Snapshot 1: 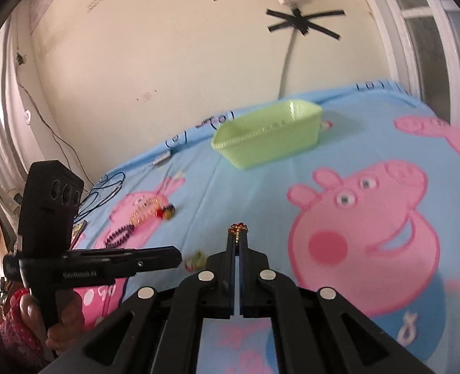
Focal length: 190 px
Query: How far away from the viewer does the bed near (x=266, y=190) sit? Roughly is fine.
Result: Looks like 222 millimetres.
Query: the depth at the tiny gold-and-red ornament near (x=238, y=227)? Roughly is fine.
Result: 125 millimetres from the camera.
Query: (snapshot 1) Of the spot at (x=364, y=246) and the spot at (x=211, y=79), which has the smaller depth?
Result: The spot at (x=364, y=246), it seems.
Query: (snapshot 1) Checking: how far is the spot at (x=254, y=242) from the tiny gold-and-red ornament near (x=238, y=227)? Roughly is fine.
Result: That's roughly 51 millimetres.
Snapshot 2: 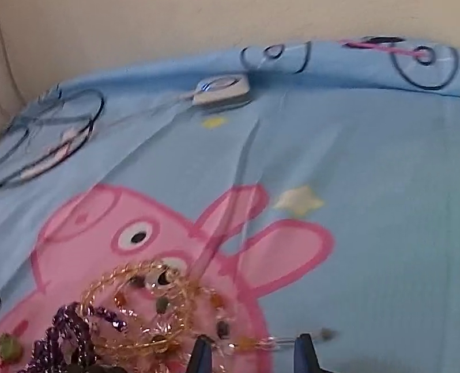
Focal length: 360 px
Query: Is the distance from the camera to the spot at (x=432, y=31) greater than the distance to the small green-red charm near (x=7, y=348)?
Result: Yes
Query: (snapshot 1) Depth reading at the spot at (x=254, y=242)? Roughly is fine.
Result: I'd estimate 167 millimetres.
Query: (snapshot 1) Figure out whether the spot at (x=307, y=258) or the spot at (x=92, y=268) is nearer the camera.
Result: the spot at (x=92, y=268)
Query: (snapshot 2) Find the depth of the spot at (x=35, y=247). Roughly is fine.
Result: Roughly 237 millimetres.
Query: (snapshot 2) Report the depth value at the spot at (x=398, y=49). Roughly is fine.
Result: 305 millimetres.
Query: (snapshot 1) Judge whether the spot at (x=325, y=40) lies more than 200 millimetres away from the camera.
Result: Yes
